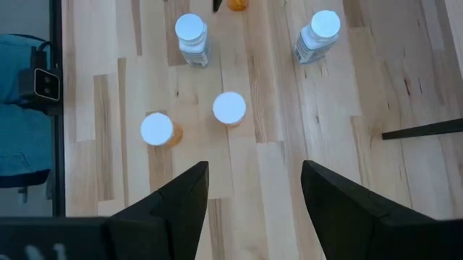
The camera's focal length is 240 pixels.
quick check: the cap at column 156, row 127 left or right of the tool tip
Left
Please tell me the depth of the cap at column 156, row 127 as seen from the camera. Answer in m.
Approx. 0.320 m
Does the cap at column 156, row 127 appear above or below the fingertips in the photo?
Above
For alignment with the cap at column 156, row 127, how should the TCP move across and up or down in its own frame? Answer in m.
0.117 m left; 0.051 m down
